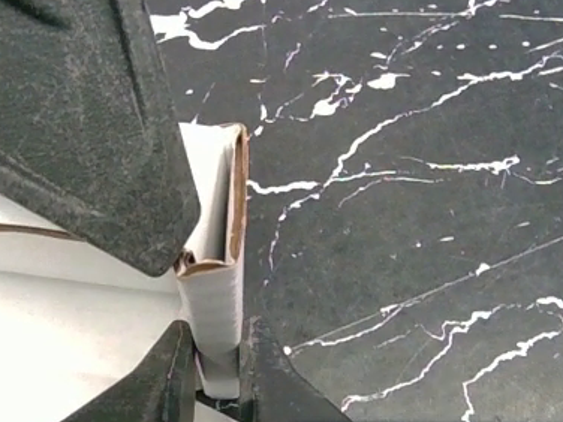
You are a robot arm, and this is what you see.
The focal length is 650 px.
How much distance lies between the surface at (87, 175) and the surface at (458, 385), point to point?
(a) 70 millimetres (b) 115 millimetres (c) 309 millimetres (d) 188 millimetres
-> b
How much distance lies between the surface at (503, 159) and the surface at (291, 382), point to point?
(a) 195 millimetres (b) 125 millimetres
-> b
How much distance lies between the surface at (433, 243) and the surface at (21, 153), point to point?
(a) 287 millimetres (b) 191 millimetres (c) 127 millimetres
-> c
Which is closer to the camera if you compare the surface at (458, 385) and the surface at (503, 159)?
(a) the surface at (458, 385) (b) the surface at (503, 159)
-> a
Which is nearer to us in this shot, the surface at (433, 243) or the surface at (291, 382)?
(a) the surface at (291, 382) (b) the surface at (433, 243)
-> a
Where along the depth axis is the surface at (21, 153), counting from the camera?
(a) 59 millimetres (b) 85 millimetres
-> b
